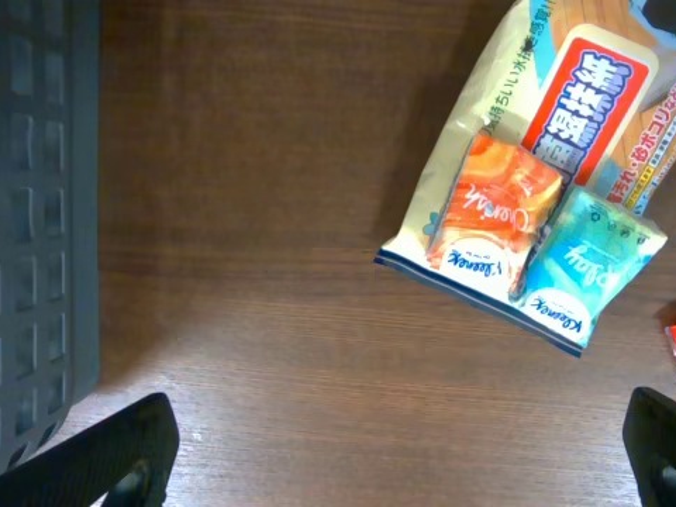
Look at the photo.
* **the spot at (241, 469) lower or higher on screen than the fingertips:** Lower
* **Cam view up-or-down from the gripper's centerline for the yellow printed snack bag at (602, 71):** Up
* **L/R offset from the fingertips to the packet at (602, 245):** 3.9 inches to the right
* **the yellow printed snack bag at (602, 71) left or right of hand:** Right
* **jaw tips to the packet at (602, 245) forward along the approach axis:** 5.4 inches
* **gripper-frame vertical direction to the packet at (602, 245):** Down
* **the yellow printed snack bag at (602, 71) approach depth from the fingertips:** 7.4 inches
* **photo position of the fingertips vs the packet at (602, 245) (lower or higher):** Lower
